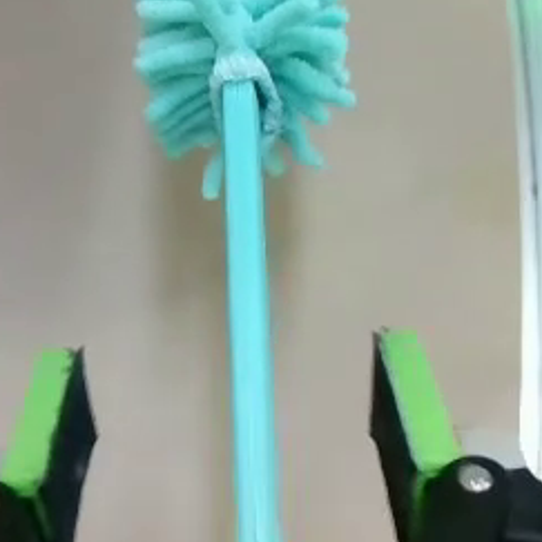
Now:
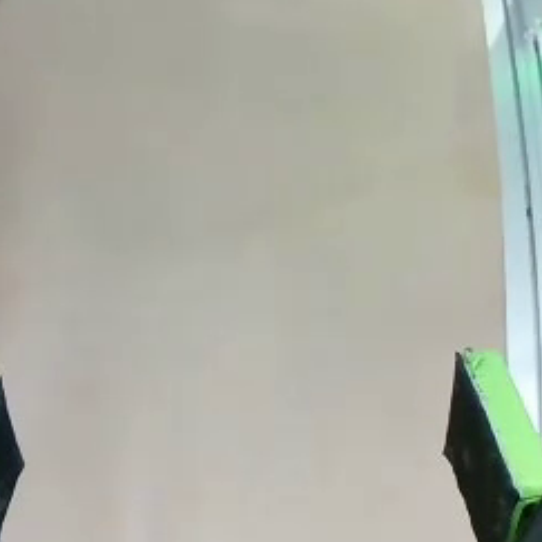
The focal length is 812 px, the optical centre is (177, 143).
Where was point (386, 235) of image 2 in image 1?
[390, 281]
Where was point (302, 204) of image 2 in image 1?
[290, 241]
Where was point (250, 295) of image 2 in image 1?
[231, 365]
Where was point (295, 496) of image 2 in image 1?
out of view
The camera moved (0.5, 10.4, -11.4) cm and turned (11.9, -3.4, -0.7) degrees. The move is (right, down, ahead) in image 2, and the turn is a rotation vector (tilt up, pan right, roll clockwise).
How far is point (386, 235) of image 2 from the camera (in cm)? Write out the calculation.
In image 1: (390, 281)
Lens distortion: too large to triangulate
Depth by eye ≈ 51.0 cm
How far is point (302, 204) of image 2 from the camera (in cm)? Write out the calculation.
In image 1: (290, 241)
Lens distortion: small
Without the rotation = (290, 241) rotated by (-11.9, 3.4, 0.7) degrees = (344, 423)
Parallax in y = 423 - 204 = 219 px
Pixels from centre = 423 - 143 = 280 px
Depth = (focal length * move down - pixels from centre * move ahead) / parallax = (812 * 10.4 - 280 * (-11.4)) / 219 = (8444.8 - (-3192)) / 219 = 11636.8 / 219 = 53.1 cm
